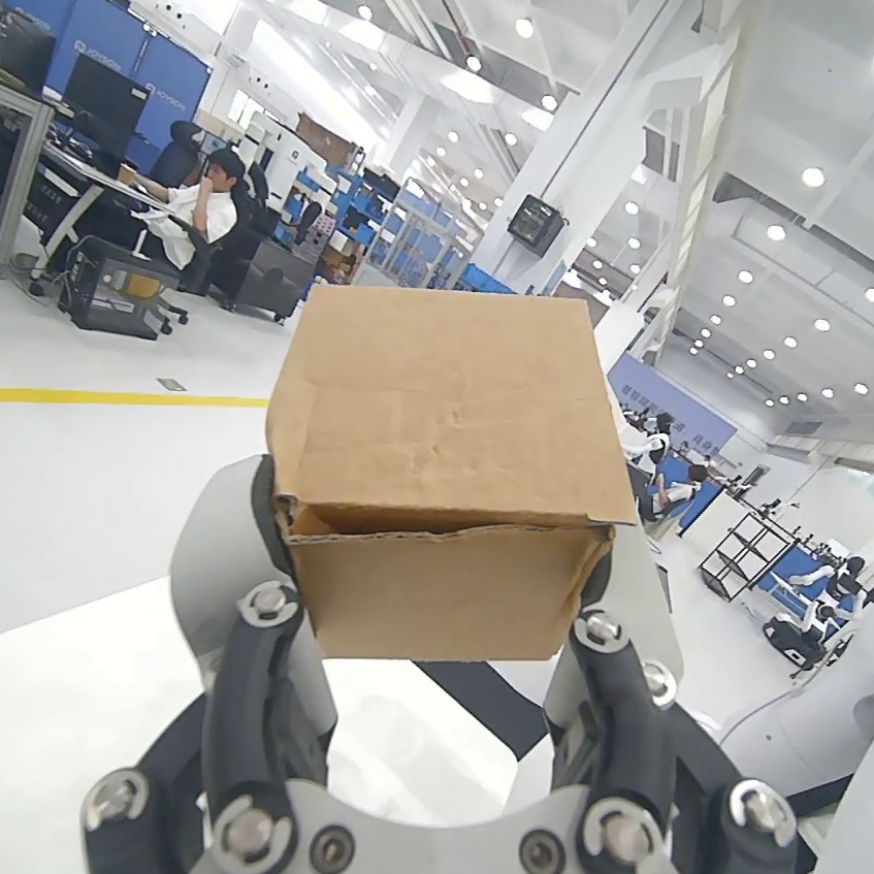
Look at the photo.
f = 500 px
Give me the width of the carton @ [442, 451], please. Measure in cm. about 7.2 cm
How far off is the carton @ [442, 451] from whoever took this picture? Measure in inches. about 4.1 in
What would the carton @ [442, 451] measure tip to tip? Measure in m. about 0.102 m
